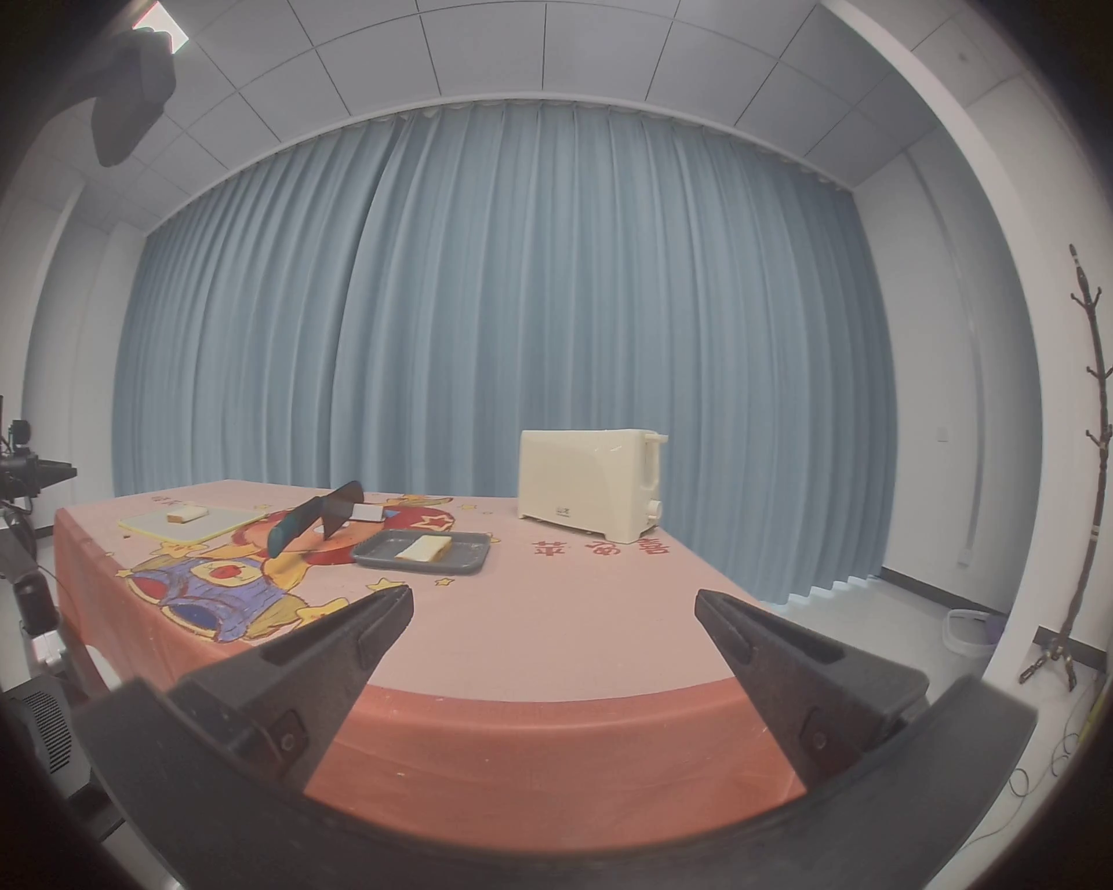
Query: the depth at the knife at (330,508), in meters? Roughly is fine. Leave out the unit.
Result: 0.36
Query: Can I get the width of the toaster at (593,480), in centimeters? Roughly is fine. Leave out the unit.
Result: 15
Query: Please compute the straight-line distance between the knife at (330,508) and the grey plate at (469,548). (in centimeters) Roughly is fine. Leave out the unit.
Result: 21
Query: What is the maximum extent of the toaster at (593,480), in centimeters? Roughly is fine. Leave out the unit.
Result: 24
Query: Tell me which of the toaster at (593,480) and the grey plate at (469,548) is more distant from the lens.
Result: toaster
